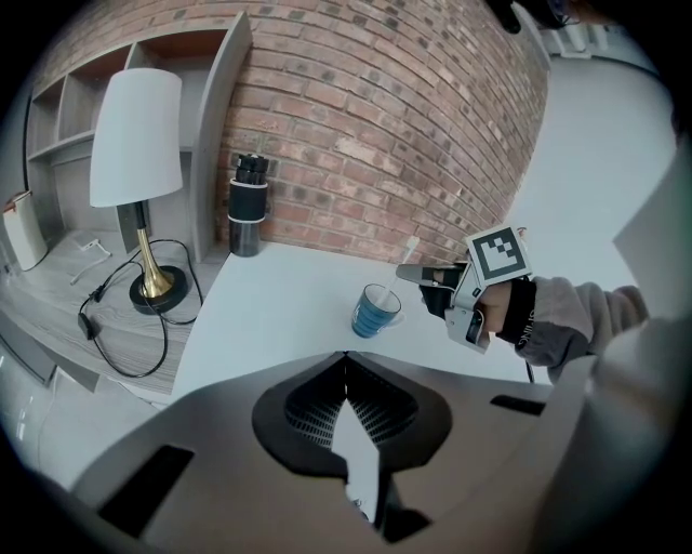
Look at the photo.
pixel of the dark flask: x=247, y=203
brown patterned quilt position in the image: not visible
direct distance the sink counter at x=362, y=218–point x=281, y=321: no sink counter visible
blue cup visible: yes
